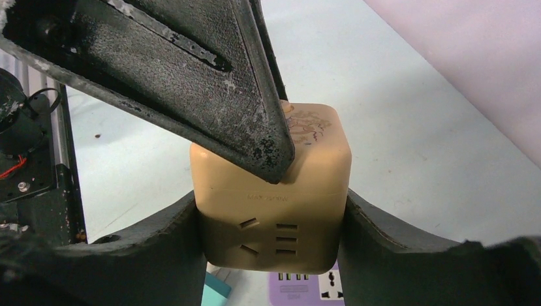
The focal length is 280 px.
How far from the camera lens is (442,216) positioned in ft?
1.381

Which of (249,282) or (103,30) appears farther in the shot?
(249,282)

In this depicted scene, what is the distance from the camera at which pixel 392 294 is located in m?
0.068

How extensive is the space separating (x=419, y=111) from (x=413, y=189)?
0.171m

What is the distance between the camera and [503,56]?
47.0 cm

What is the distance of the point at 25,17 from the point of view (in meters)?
0.069

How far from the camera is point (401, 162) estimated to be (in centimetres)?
46.8

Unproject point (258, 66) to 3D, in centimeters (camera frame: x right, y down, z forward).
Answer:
(-0.3, -2.4, 7.8)

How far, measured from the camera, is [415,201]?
432mm

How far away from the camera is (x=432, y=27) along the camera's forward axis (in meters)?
0.568

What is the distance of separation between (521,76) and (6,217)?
0.815 meters

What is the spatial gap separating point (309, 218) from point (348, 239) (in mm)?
20

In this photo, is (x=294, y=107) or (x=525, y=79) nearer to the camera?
(x=294, y=107)

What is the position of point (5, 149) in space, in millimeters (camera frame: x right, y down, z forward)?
(-386, -5, 408)

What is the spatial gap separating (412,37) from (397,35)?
35mm

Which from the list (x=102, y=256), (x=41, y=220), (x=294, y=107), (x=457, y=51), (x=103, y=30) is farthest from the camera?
(x=457, y=51)

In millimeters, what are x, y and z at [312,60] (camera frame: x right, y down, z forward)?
(88, -194, 588)

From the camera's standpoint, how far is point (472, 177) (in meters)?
0.458

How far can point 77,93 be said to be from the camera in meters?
0.515

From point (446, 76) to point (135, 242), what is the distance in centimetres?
67.1

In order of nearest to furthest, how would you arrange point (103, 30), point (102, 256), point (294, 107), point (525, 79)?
point (102, 256) < point (103, 30) < point (294, 107) < point (525, 79)

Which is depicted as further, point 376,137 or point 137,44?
point 376,137

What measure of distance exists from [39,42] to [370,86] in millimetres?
559
